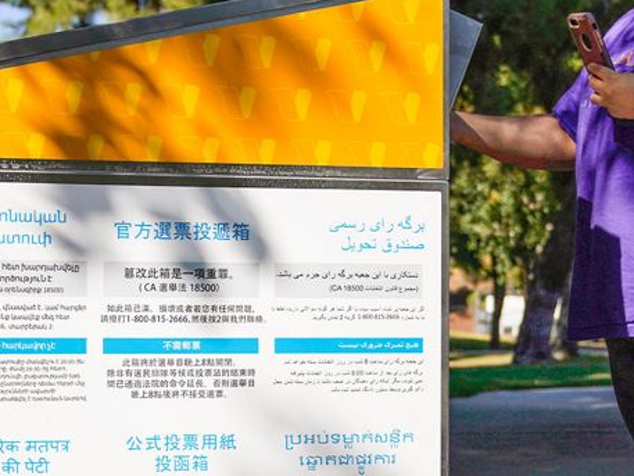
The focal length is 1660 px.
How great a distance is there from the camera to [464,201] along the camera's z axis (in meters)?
50.7

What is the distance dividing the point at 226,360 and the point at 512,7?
76.6 ft

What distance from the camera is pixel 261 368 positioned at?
3018mm

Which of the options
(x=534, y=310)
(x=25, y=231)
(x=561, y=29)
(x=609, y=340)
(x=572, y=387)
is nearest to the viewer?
(x=25, y=231)

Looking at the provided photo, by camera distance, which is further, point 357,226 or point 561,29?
point 561,29

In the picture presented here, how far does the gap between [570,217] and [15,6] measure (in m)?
15.2

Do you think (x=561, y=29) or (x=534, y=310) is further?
(x=534, y=310)

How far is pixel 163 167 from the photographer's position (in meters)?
2.99

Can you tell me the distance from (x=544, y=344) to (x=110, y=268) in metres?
30.8

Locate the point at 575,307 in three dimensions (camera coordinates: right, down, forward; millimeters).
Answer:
(557, 149, 3570)

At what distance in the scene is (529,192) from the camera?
44.6 m

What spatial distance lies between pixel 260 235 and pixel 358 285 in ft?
0.68

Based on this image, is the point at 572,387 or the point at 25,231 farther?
the point at 572,387

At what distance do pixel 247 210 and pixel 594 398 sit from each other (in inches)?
569

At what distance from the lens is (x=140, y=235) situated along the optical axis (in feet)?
9.78

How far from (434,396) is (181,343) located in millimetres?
488

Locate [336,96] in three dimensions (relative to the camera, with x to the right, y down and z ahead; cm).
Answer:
(4, -26, 305)

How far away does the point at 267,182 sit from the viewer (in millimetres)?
3020

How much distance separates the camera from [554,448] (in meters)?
11.6

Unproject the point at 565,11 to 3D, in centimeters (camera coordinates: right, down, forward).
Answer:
(378, -344, 2539)

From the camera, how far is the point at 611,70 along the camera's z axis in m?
3.32

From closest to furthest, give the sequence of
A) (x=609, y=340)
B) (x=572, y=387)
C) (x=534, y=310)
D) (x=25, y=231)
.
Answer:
(x=25, y=231) < (x=609, y=340) < (x=572, y=387) < (x=534, y=310)

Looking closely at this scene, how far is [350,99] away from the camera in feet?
10.0
